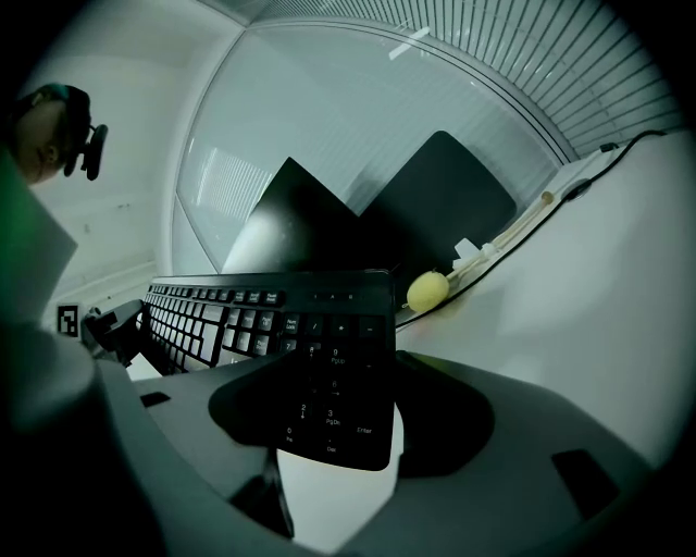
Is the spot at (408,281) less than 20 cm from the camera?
No.
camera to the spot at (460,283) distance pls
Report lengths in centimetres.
28 cm from the camera.
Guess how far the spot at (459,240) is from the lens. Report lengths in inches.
The depth is 12 in.
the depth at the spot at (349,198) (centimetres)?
It's roughly 44 cm from the lens.
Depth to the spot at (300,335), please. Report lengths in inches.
It's about 4 in away.
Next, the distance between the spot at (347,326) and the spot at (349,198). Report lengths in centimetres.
About 42 cm apart.
